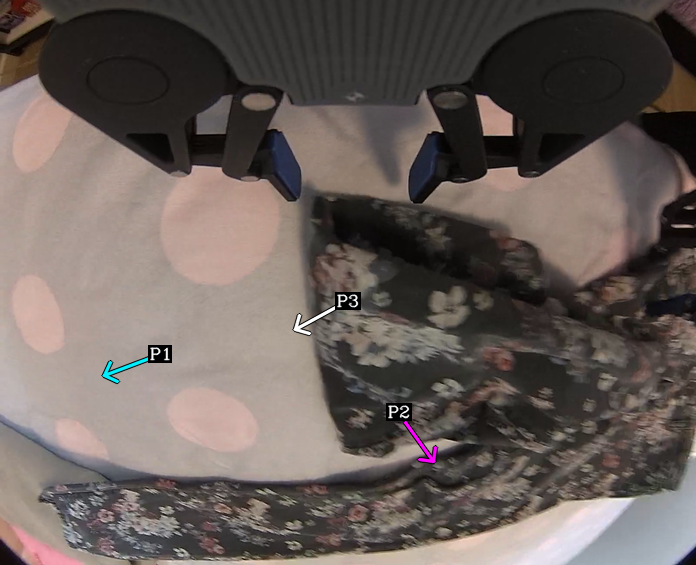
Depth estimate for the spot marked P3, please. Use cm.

19.7

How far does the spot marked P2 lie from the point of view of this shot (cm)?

25.2

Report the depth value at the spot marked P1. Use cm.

19.3

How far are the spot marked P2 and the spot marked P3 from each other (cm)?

18.2

